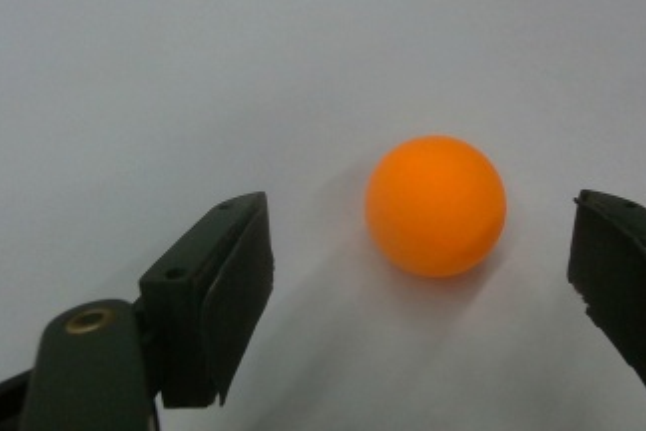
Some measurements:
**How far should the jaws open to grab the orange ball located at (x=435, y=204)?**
3.7 centimetres

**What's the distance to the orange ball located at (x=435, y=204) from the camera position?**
10.8 centimetres

